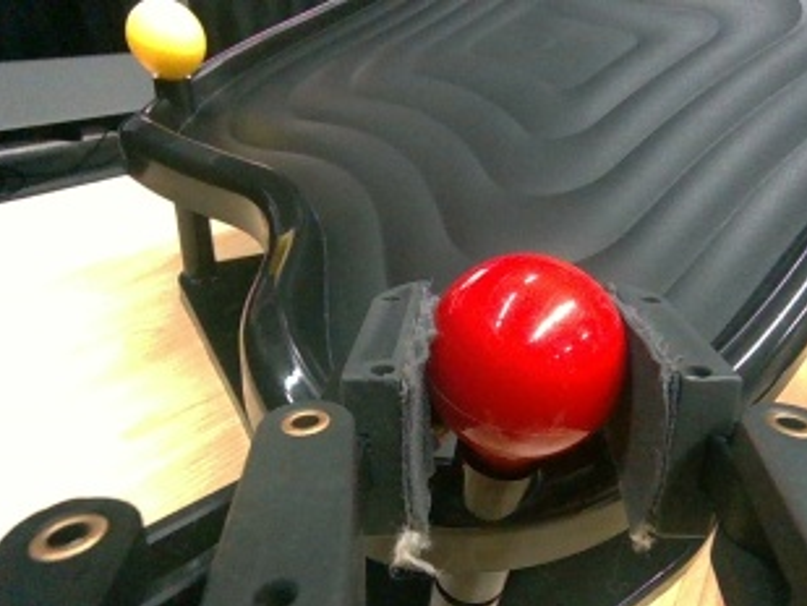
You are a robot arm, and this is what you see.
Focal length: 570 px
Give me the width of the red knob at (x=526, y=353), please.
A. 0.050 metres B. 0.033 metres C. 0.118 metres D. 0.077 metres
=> B
